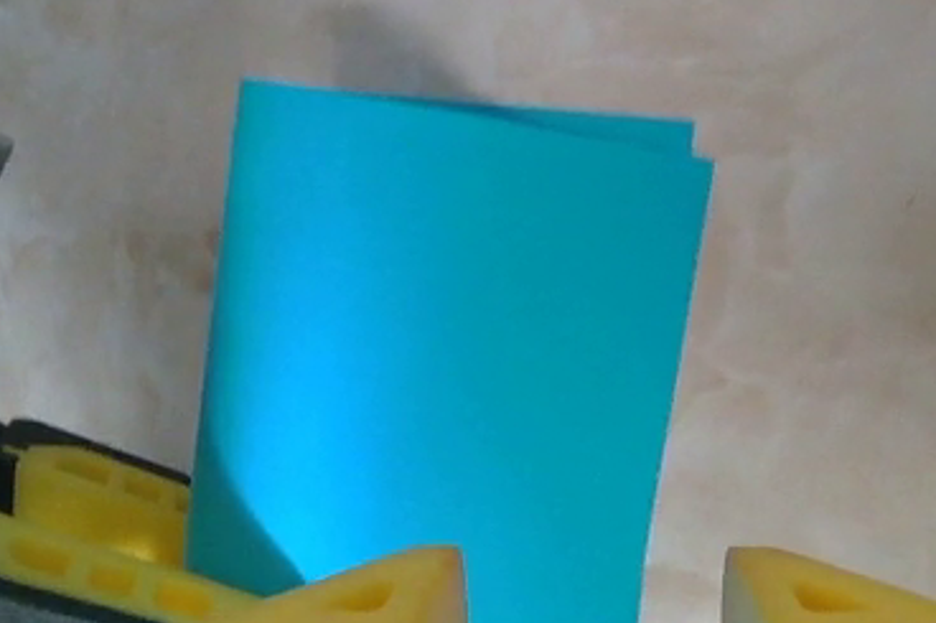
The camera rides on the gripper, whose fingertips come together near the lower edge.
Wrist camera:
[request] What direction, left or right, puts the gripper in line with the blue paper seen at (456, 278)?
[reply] That's left.
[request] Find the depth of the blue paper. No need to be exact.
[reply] It's 16 cm away.
